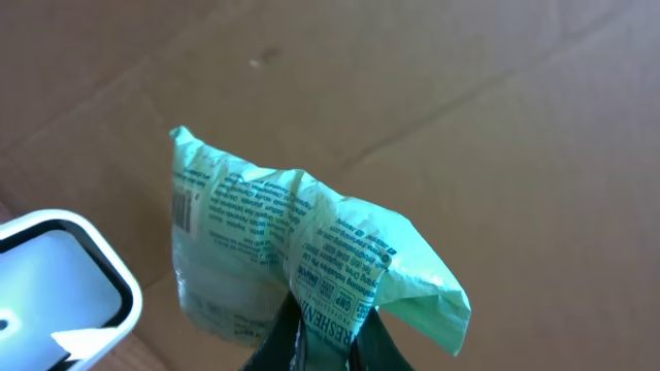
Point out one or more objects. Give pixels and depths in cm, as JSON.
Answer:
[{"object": "white rounded plastic scanner", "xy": [62, 283], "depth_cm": 18.5}, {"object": "thin pale-green crinkly plastic packet", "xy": [299, 237], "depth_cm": 8.4}]

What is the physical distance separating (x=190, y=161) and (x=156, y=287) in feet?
0.804

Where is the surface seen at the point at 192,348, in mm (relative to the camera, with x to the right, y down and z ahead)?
(-129, 158, 318)

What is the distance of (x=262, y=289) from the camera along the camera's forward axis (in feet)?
0.312

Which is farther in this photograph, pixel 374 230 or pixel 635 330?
pixel 635 330

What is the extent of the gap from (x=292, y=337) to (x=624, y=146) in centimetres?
29.8

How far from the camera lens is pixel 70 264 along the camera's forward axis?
0.631 ft

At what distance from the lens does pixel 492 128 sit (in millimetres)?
249

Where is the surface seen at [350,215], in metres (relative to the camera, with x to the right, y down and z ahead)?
(0.006, 0.008, 0.082)

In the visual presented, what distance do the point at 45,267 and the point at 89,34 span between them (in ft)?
0.522

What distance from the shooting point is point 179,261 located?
104mm

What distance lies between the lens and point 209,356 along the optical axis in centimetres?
32.1

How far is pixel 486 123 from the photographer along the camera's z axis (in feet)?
0.812

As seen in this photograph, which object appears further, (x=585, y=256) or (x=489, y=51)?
(x=585, y=256)

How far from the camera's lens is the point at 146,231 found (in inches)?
11.00

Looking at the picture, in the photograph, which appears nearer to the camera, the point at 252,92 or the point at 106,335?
the point at 106,335

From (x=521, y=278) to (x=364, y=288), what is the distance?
0.270m

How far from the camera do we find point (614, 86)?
0.238 metres
